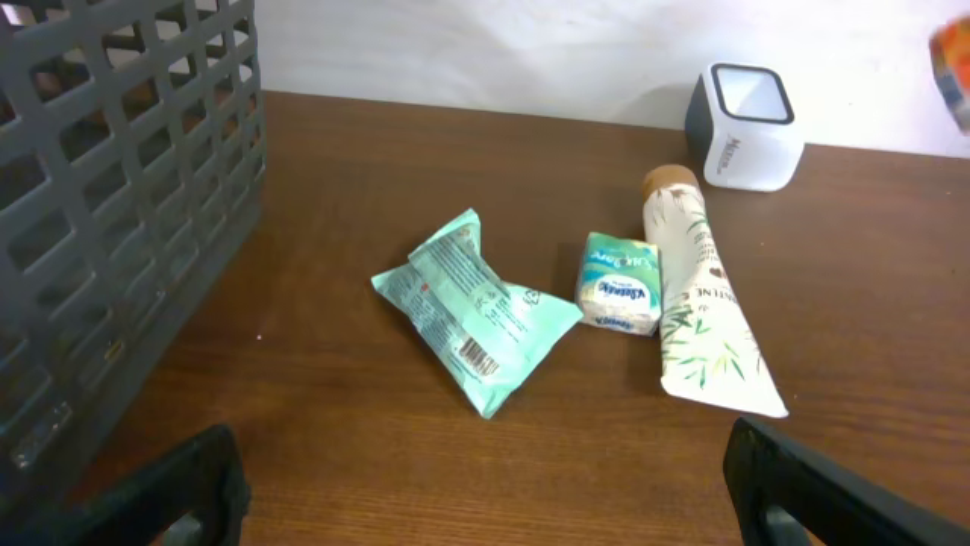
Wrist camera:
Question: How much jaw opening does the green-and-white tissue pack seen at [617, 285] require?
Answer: Around 0.053 m, I'd say.

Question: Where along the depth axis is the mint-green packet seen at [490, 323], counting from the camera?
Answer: Looks like 0.274 m.

